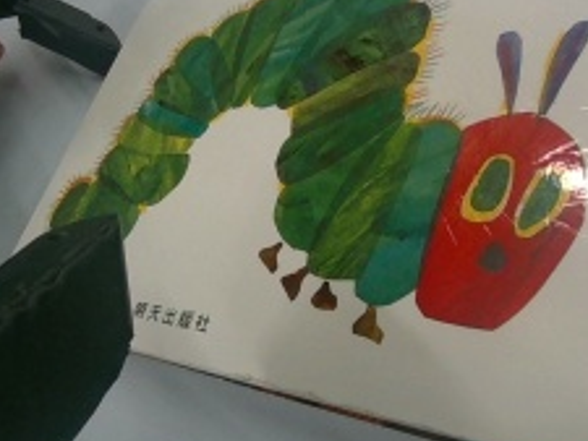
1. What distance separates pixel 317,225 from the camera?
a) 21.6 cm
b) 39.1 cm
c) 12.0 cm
c
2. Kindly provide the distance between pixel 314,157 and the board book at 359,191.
2.1 cm.
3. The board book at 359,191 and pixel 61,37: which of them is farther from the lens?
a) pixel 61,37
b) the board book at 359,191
a
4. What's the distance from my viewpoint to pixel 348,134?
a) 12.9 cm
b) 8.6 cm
a
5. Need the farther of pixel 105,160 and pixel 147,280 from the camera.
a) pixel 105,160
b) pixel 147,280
a
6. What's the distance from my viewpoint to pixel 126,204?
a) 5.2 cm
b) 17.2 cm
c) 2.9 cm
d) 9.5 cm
b
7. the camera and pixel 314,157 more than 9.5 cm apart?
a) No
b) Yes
b
